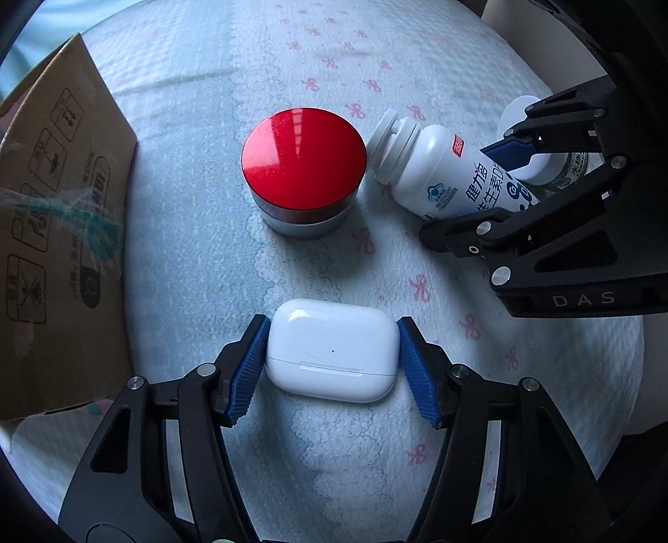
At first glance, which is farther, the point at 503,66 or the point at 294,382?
the point at 503,66

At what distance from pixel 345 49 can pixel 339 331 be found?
0.218 metres

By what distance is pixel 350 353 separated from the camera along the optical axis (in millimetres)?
95

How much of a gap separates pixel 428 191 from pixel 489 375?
0.106 metres

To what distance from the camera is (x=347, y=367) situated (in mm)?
93

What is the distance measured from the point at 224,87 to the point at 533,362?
0.922 ft

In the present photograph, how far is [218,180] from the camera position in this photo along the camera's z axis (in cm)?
12.7

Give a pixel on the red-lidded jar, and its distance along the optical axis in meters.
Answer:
(304, 166), 0.093 meters

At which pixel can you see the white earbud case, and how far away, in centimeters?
[331,348], 9.4 centimeters

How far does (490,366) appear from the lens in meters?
0.116

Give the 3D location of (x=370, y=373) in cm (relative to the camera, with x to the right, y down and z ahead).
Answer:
(1.4, 4.6, 9.4)

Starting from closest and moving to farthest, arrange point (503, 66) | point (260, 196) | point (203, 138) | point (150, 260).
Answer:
point (260, 196) < point (150, 260) < point (203, 138) < point (503, 66)

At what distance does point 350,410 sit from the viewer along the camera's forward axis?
4.09 inches

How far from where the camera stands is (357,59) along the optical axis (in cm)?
16.6

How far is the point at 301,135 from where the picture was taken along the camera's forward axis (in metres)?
0.095

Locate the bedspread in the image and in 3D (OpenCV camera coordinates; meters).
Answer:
[200, 125], at (-0.086, -0.084, 0.133)

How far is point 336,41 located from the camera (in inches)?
6.70

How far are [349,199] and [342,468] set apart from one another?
0.416 ft

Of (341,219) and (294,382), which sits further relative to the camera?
(341,219)

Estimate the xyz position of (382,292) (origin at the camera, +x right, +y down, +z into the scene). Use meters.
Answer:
(0.023, 0.018, 0.124)
